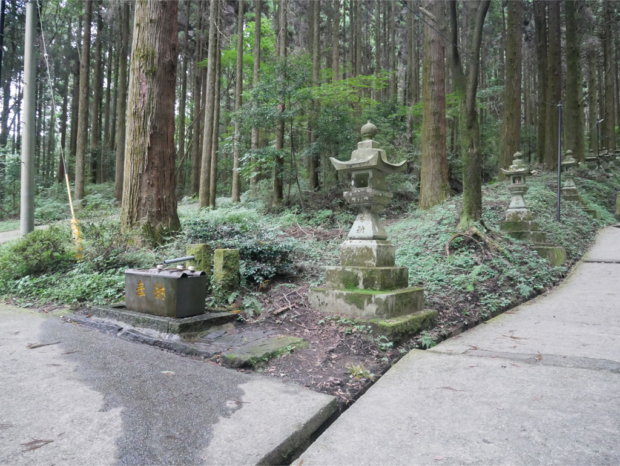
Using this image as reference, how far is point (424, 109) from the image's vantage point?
37.3 feet

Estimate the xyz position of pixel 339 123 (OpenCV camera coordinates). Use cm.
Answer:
(98, -363, 1252)

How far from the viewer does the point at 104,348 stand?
360 cm

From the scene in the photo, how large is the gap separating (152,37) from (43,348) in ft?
19.4

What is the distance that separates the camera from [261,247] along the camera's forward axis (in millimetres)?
5664

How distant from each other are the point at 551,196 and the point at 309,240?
9.51 meters

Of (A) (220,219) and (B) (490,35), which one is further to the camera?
(B) (490,35)

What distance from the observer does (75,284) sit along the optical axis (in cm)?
548

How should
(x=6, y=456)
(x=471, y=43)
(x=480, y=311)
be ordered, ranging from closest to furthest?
(x=6, y=456) < (x=480, y=311) < (x=471, y=43)

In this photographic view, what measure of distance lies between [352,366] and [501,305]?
137 inches

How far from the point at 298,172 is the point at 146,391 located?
40.0 ft

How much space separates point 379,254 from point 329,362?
155 cm

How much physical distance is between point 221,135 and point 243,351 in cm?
2648

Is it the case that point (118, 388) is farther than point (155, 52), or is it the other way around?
point (155, 52)

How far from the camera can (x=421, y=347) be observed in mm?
4027

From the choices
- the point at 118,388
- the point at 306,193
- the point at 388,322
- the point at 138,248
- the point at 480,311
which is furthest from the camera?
the point at 306,193

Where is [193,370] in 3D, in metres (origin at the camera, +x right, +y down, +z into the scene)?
(-0.97, 1.14, 3.12)

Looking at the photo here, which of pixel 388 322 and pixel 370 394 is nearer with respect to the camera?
pixel 370 394

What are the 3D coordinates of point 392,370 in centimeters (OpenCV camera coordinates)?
(73, 121, 332)

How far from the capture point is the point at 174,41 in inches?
288

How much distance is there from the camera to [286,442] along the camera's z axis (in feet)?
6.91

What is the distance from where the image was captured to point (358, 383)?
3.05m

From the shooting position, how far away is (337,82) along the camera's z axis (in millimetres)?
13180
